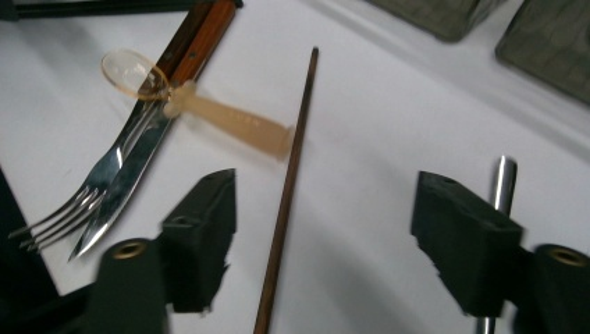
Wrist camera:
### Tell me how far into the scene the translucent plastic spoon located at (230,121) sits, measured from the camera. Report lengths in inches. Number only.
6.7

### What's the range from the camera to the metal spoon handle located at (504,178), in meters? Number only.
0.151

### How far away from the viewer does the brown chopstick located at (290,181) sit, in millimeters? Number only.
164

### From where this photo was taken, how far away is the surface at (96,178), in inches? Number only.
6.9

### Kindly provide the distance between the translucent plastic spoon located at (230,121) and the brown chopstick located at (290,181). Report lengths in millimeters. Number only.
48

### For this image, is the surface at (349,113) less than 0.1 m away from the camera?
No

